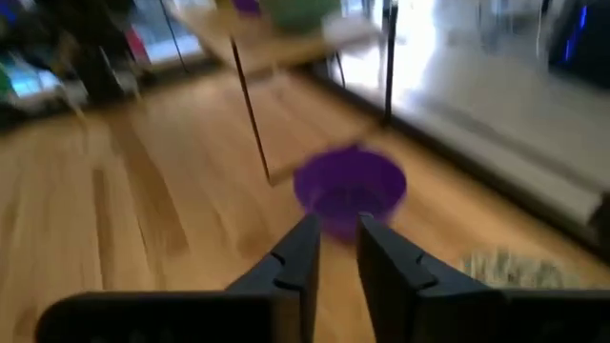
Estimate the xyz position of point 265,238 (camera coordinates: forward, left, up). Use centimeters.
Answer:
(33.3, 4.9, -7.2)

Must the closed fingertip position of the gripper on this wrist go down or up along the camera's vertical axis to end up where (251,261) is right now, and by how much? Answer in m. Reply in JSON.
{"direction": "down", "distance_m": 0.072}

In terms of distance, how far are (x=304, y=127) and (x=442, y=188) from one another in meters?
0.220

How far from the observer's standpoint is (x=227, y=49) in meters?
0.351

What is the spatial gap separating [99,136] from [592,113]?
218.2 cm

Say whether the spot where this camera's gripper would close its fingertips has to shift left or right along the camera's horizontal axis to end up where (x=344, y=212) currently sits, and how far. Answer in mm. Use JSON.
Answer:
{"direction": "right", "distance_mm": 27}

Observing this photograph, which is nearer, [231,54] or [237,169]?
[231,54]

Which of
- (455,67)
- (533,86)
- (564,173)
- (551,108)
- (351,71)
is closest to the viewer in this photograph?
(351,71)

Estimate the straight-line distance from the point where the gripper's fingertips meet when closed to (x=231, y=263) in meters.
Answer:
0.235

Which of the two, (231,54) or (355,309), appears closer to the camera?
(355,309)

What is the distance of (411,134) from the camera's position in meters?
0.444

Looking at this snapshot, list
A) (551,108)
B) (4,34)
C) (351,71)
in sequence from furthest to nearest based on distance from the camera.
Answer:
(551,108) → (351,71) → (4,34)

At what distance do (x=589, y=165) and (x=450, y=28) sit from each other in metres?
1.719

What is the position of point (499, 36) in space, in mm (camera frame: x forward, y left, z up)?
(2410, -1477, 1057)

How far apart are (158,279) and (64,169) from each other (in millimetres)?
274

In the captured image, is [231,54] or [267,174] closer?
[231,54]

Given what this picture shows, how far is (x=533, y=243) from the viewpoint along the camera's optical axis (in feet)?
1.002

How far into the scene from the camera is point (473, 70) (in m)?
2.087

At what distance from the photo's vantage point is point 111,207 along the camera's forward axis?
382 millimetres

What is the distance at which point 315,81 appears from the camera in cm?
59.0

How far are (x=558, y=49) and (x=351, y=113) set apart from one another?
2.086 meters

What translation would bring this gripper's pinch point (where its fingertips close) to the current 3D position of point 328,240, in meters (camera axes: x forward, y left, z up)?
(0.216, -0.007, -0.053)

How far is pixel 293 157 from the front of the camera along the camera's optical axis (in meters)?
0.429

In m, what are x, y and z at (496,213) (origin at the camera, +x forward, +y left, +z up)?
(0.335, -0.201, -0.046)

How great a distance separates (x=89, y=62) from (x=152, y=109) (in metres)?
0.156

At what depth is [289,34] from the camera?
370 millimetres

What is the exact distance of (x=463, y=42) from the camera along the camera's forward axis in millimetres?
2430
